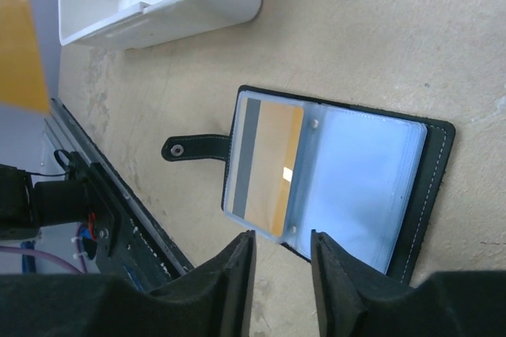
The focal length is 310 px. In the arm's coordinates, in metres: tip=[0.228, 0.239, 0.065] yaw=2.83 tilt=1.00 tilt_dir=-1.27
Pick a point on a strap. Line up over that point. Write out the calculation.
Strap: pixel (207, 146)
Spot straight below the gripper: (337, 211)
Error right in the picture ~ -0.117 m
Error up in the picture ~ 0.040 m
Picture right, in the arm's axes = (cos(yaw), sin(yaw)) = (cos(2.83), sin(2.83)) = (-0.952, 0.307)
Picture up, in the arm's axes = (-sin(yaw), cos(yaw)) = (-0.307, -0.952)
Move = error right * picture right + error up * picture up = -0.117 * (-0.952, 0.307) + 0.040 * (-0.307, -0.952) = (0.099, -0.074) m
New position = tip + move = (0.228, 0.239) + (0.099, -0.074) = (0.327, 0.165) m
Length of the move = sqrt(0.099**2 + (-0.074)**2) = 0.124 m
Lined up already (within 0.02 m)? 0.124 >= 0.02, so no
